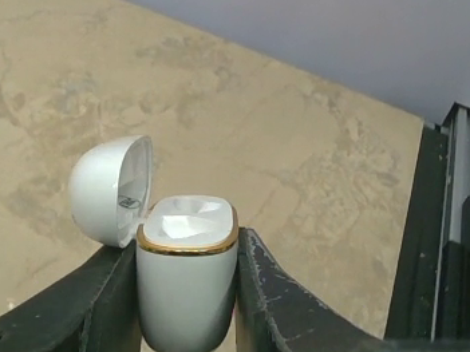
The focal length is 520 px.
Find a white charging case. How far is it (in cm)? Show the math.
Pixel: (188, 234)
Edge pixels: (111, 142), (225, 334)
Apparent size = √((225 − 111)² + (334 − 142)²) = 223 px
Physical size ≈ 4.9 cm
Depth = focal length × physical size ÷ apparent size = 520 × 4.9 ÷ 223 = 11.4 cm
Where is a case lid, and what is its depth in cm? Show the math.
Pixel: (110, 178)
Edge pixels: (110, 142), (110, 245)
Apparent size = 245 − 142 = 103 px
Physical size ≈ 2.2 cm
Depth = focal length × physical size ÷ apparent size = 520 × 2.2 ÷ 103 = 11.1 cm
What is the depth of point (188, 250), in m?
0.105
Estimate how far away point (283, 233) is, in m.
0.430
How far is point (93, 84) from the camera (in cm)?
53.6
